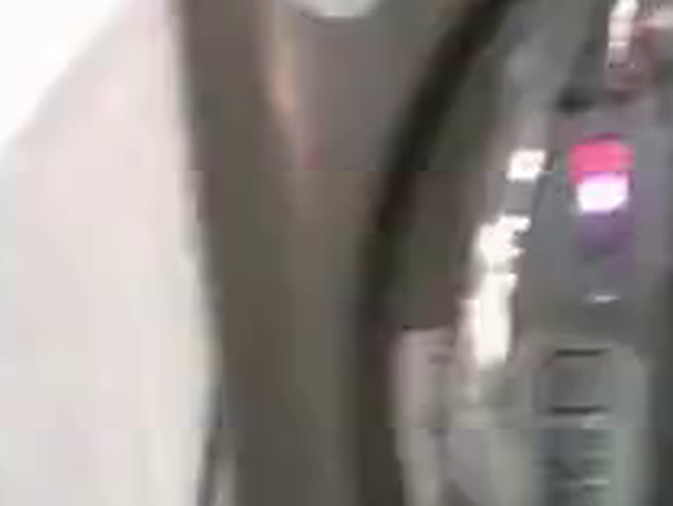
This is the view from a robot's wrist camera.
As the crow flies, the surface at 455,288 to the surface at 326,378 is 2.7 in.
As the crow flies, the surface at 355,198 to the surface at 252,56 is 2.7 in.
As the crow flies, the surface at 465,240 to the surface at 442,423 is 3.2 in.
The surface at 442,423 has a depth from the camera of 18.2 in.
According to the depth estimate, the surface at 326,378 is 17.6 in from the camera.
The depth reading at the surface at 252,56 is 17.6 in.
